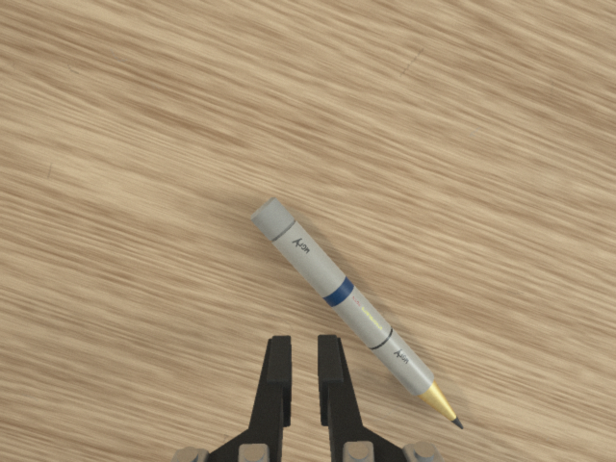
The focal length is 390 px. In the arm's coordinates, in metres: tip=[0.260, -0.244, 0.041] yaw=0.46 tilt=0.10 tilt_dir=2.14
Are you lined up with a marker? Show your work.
Marker: pixel (349, 304)
Where the gripper would land: (304, 334)
Gap right in the image: about 0.016 m
Gap up in the image: about 0.018 m
Image right, in the arm's axes = (cos(yaw), sin(yaw)) = (cos(0.46), sin(0.46)) = (0.896, 0.444)
Image up, in the arm's axes = (-sin(yaw), cos(yaw)) = (-0.444, 0.896)
Move = gap right * image right + gap up * image up = 0.016 * (0.896, 0.444) + 0.018 * (-0.444, 0.896) = (0.006, 0.023) m
New position = tip + move = (0.260, -0.244) + (0.006, 0.023) = (0.266, -0.221) m
Distance to move = sqrt(0.006^2 + 0.023^2) = 0.024 m
Lined up (within 0.02 m)? 0.024 >= 0.02, so no
